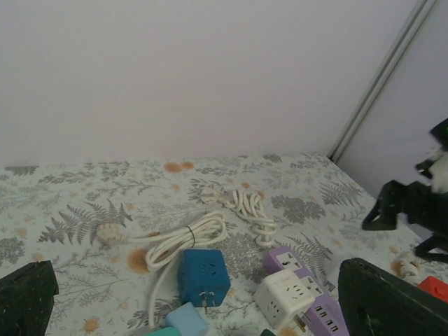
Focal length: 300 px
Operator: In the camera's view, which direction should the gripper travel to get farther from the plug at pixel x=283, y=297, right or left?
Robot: left
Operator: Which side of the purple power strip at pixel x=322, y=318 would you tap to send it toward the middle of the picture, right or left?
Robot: right
